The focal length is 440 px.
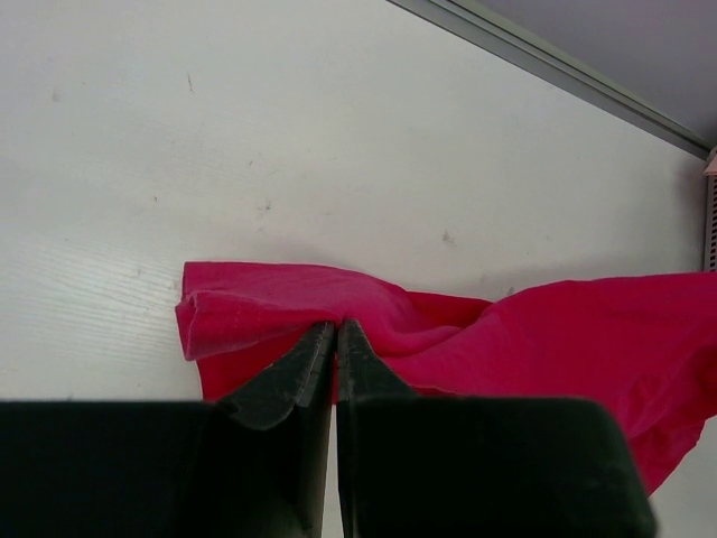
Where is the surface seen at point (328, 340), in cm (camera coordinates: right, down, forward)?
(-0.7, 1.8, 12.1)

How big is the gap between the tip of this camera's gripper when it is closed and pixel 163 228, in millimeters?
273

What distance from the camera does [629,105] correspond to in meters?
0.63

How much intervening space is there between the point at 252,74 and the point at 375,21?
165 mm

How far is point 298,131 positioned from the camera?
16.82 inches

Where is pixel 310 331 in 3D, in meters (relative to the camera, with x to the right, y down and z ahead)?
(-0.012, 0.016, 0.126)

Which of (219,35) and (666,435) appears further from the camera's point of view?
(666,435)

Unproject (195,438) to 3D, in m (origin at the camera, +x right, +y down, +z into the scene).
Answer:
(-0.012, 0.012, 0.032)

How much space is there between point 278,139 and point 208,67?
91 millimetres

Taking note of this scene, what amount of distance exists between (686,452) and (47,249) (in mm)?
677

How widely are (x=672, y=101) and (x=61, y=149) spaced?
0.78 meters

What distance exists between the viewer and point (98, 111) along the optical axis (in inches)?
14.37

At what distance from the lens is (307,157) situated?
0.43 metres

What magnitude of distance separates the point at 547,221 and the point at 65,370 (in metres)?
0.51

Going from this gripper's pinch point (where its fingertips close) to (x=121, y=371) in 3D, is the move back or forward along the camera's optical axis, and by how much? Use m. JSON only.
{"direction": "forward", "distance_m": 0.188}

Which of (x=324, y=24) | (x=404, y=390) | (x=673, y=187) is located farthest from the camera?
(x=673, y=187)

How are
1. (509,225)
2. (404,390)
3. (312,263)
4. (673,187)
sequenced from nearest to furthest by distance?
(404,390)
(312,263)
(509,225)
(673,187)

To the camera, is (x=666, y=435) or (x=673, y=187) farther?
(x=673, y=187)

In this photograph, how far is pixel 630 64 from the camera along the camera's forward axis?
58.8 centimetres

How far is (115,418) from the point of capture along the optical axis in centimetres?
3.3

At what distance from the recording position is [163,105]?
38.5 centimetres

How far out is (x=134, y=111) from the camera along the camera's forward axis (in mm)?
376

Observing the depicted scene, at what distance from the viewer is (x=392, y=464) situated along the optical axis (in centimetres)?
3.1

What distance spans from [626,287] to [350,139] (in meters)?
0.34

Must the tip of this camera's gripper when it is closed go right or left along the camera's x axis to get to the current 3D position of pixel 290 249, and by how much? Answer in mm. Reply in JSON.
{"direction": "left", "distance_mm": 53}

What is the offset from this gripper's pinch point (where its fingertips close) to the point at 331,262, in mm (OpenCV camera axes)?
(-16, -29, 266)
